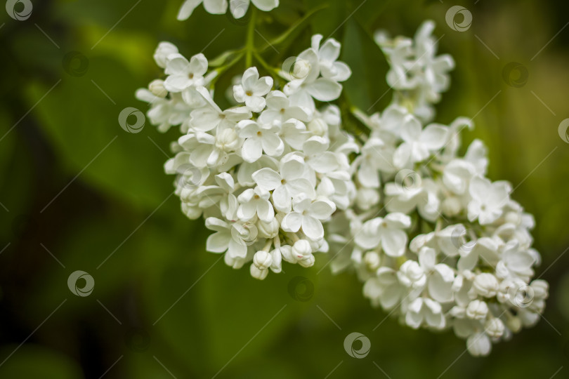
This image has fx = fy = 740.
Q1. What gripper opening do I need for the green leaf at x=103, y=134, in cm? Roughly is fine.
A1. 6

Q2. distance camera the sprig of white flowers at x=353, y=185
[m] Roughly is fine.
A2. 0.25

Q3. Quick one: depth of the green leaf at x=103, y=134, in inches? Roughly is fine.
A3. 12

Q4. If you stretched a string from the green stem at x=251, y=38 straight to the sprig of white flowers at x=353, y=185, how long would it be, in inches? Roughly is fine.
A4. 2

